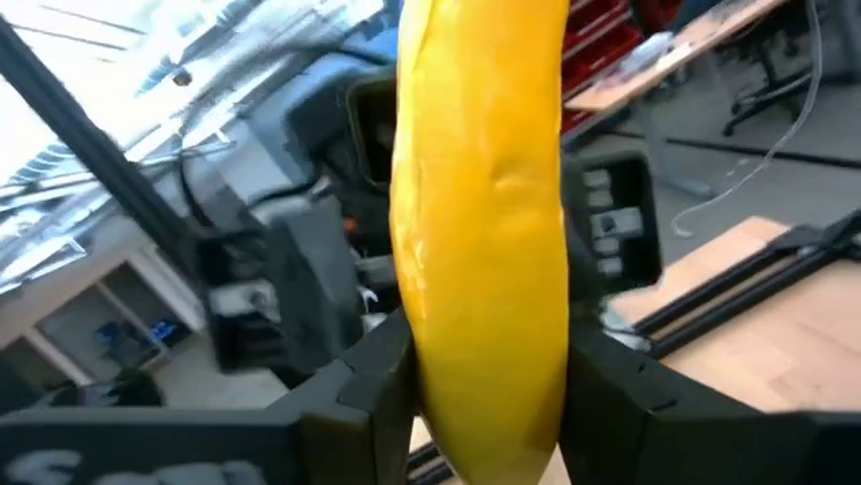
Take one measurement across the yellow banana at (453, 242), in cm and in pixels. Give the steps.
Actual size ≈ 3.1 cm
Opposite edges: (392, 242), (565, 242)
Size in pixels = 565 - 392 = 173 px
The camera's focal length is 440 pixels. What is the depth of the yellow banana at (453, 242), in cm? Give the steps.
Distance = focal length * actual size / size in pixels = 440 * 3.1 / 173 = 7.9 cm
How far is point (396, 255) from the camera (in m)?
0.084
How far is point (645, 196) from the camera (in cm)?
18.0
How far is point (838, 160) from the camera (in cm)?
204.6
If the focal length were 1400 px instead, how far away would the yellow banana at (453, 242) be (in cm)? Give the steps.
Distance = focal length * actual size / size in pixels = 1400 * 3.1 / 173 = 25.1 cm
